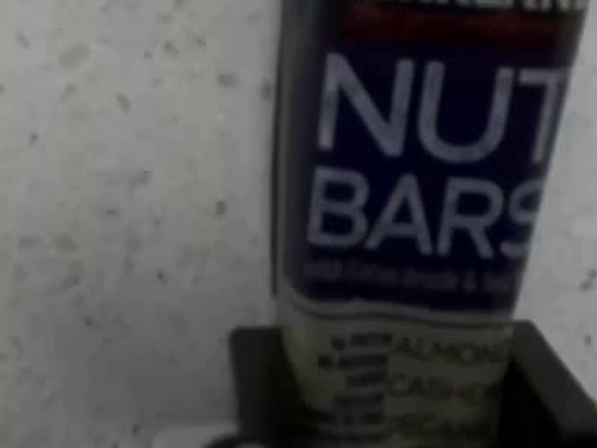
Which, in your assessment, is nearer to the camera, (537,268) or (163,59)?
(163,59)

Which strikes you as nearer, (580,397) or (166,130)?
(580,397)

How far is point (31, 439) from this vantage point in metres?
0.195

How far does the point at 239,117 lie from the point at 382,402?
2.17 inches

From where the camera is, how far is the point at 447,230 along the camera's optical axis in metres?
0.139

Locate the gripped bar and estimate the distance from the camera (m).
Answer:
(419, 149), 0.134 m

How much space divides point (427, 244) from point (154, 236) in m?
0.060

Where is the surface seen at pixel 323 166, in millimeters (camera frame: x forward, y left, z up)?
(135, -3, 7)

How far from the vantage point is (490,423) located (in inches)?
6.03

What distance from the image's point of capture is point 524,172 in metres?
0.136

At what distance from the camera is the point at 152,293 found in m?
0.189

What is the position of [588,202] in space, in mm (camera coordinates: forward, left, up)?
(196, -48, 3)

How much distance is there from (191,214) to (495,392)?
0.059 m

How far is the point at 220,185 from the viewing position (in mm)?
183

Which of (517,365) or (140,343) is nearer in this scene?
(517,365)

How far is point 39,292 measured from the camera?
18.5 cm

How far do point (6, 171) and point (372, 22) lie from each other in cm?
7.4

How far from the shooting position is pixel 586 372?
0.209 metres
